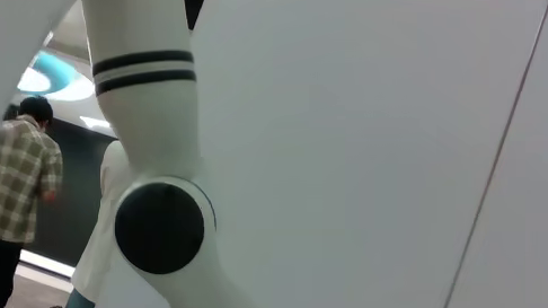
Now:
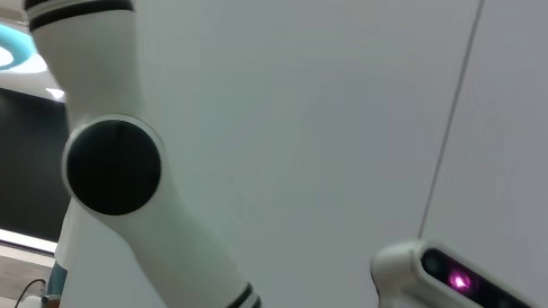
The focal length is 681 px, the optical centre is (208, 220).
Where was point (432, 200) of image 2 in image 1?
[460, 276]
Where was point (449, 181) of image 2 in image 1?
[479, 259]
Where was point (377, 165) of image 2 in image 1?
[408, 236]
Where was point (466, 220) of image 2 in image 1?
[492, 300]
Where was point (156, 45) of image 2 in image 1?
[203, 99]
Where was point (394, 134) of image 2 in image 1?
[427, 208]
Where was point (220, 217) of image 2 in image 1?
[249, 271]
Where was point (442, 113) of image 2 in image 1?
[477, 192]
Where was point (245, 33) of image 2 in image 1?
[290, 95]
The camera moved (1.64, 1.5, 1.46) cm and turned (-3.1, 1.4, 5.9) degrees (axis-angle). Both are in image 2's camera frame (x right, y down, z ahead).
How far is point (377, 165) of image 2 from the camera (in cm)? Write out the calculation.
Match in image 1: (408, 236)
Lens distortion: small
Corrected for the turn = (408, 236) rotated by (3.1, -1.4, -5.9) degrees = (389, 180)
Parallax in y = 180 - 165 = 15 px
Pixels from centre = 180 - 220 = -40 px
Depth = (focal length · move down - pixels from centre · move ahead) / parallax = (681 · 1.5 - (-40) · 1.46) / 15 = (1021.5 - (-58.4)) / 15 = 1079.9 / 15 = 72.0 cm
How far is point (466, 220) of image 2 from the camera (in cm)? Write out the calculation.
Match in image 1: (492, 300)
Lens distortion: small
Corrected for the turn = (492, 300) rotated by (3.1, -1.4, -5.9) degrees = (476, 234)
Parallax in y = 234 - 220 = 14 px
Pixels from centre = 234 - 220 = 14 px
Depth = (focal length · move down - pixels from centre · move ahead) / parallax = (681 · 1.5 - 14 · 1.46) / 14 = (1021.5 - 20.44) / 14 = 1001.06 / 14 = 71.5 cm
